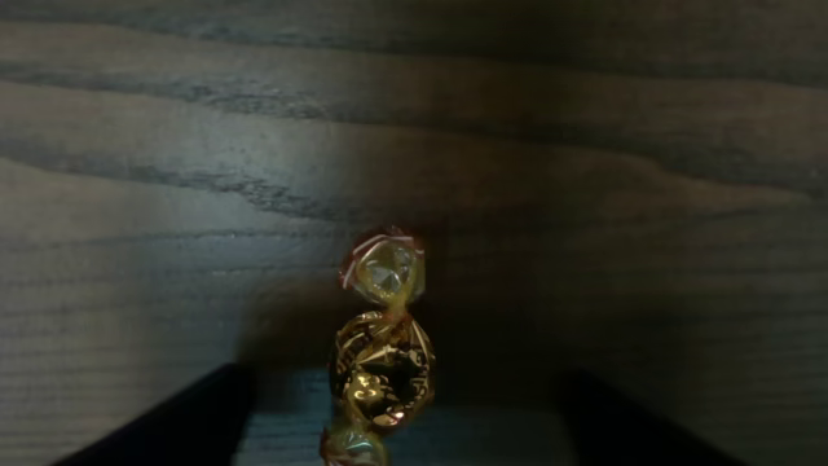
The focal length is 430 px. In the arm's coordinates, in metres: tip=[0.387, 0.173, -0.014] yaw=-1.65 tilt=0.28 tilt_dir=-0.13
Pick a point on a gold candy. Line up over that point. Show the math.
Gold candy: pixel (384, 350)
Going straight down, the gripper lands at: (413, 367)
Offset right in the picture ~ -0.006 m
Offset up in the picture ~ 0.013 m
Picture right, in the arm's axes = (cos(yaw), sin(yaw)) = (cos(-1.65), sin(-1.65)) = (-0.079, -0.997)
Picture up, in the arm's axes = (-sin(yaw), cos(yaw)) = (0.997, -0.079)
Move = offset right * picture right + offset up * picture up = -0.006 * (-0.079, -0.997) + 0.013 * (0.997, -0.079) = (0.013, 0.005) m
Goal = tip + move = (0.387, 0.173) + (0.013, 0.005) = (0.400, 0.178) m
Length of the move = sqrt(0.013**2 + 0.005**2) = 0.014 m
Lined up to begin with (within 0.02 m)? 0.014 < 0.02, so yes
